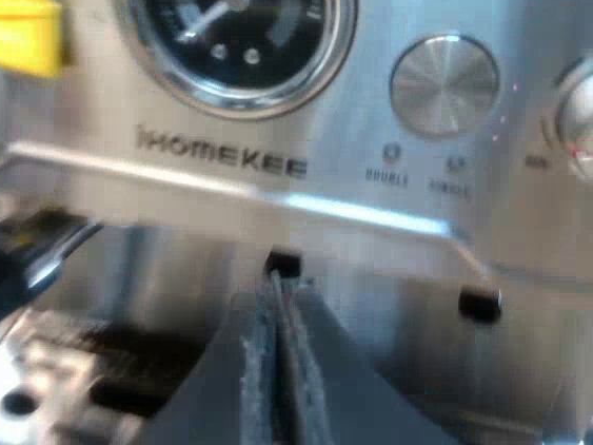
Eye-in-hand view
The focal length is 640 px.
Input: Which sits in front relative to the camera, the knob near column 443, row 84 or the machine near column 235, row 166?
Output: The knob.
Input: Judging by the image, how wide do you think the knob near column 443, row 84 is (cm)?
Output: 2.2cm.
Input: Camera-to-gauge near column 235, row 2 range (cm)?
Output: 13.3cm.
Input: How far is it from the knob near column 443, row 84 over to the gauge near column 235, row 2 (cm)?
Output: 4.6cm.
